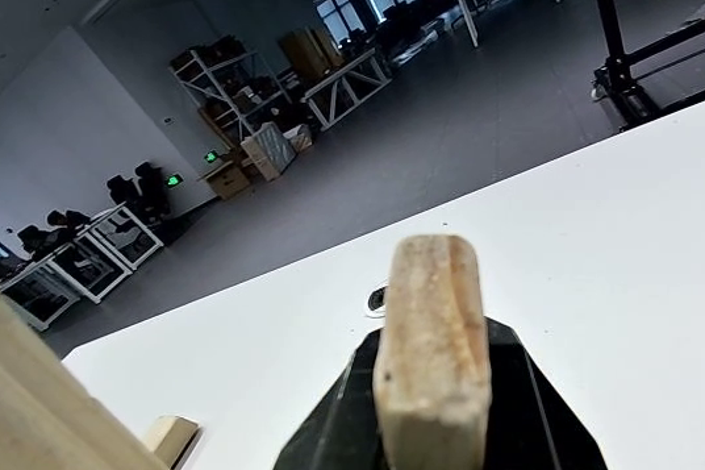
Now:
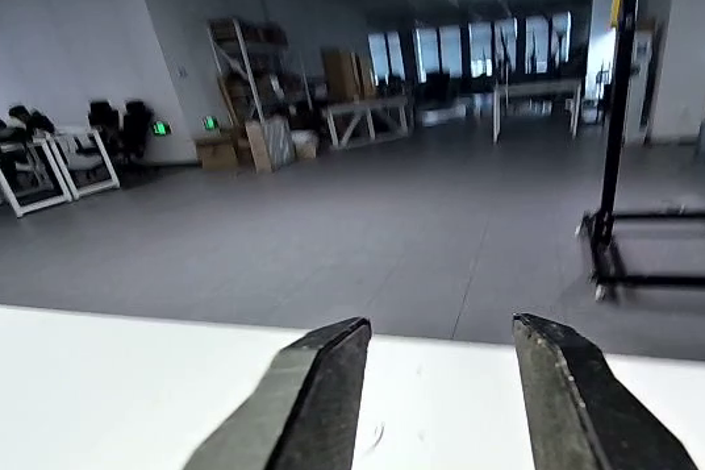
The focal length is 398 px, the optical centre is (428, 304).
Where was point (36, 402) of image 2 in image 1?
[137, 382]
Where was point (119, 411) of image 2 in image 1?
[201, 359]
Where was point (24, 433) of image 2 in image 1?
[134, 404]
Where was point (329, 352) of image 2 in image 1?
on the gripper
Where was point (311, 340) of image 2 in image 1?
on the gripper
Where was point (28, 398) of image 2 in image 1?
[130, 383]
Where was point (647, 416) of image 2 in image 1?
on the gripper
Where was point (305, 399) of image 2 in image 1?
on the gripper
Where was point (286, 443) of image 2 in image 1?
on the gripper
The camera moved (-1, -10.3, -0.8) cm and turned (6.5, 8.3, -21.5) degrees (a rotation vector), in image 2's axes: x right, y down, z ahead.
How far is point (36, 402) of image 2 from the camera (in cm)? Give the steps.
Match in image 1: (137, 382)
Lens distortion: small
Corrected for the turn = (137, 382) rotated by (-6.5, -8.3, 21.5) degrees = (14, 300)
Shift in y = 300 - 402 = -102 px
Pixels from centre = 300 - 304 = -4 px
Depth = (focal length * move down - pixels from centre * move ahead) / shift = (398 * (-10.3) - (-4) * (-0.8)) / (-102) = (-4099.4 - 3.2) / (-102) = -4102.6 / (-102) = 40.2 cm
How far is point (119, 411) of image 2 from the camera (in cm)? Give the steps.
Match in image 1: (201, 359)
Lens distortion: small
Corrected for the turn = (201, 359) rotated by (-6.5, -8.3, 21.5) degrees = (101, 303)
Shift in y = 303 - 411 = -108 px
Pixels from centre = 303 - 304 = -1 px
Depth = (focal length * move down - pixels from centre * move ahead) / shift = (398 * (-10.3) - (-1) * (-0.8)) / (-108) = (-4099.4 - 0.8) / (-108) = -4100.2 / (-108) = 38.0 cm
